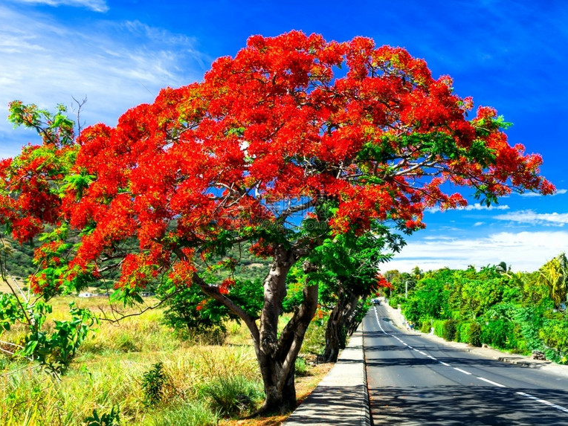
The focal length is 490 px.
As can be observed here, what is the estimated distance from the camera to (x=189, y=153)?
27.2ft

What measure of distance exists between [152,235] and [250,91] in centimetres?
394

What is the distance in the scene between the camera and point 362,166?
10739 millimetres

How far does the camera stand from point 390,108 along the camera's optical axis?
10.3 metres

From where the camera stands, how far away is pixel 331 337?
72.8 ft

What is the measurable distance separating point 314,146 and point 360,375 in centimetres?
978

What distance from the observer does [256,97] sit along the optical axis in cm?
1001

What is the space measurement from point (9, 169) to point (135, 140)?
2.69 m

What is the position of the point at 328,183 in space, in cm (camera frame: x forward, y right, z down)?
(909, 84, -55)

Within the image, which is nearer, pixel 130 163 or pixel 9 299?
pixel 9 299

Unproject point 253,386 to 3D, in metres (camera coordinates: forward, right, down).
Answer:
(12.31, -0.77, 4.39)

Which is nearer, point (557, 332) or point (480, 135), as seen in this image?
point (480, 135)

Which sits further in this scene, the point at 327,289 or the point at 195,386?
the point at 327,289

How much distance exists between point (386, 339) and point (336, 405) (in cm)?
3552

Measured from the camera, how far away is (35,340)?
15.2ft

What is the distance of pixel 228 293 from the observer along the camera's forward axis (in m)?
11.7

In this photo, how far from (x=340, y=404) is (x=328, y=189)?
4.87 metres

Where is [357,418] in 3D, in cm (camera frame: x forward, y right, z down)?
(891, 135, 375)

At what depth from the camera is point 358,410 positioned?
9882 mm

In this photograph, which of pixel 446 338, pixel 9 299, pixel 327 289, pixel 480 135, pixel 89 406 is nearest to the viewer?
pixel 9 299

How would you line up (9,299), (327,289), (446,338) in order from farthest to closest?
1. (446,338)
2. (327,289)
3. (9,299)

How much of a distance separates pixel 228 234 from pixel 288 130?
7.04 ft

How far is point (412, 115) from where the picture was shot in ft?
29.8
